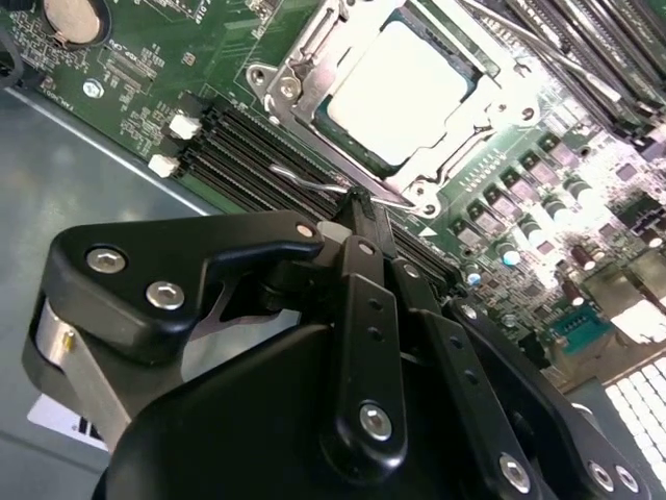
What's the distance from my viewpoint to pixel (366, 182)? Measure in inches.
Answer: 7.3
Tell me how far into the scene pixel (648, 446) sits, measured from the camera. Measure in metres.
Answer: 0.172
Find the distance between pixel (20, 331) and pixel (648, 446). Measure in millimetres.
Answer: 234
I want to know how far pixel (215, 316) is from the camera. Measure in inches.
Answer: 3.9
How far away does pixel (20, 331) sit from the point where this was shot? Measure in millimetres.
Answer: 109
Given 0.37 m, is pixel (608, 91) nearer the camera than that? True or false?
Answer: true
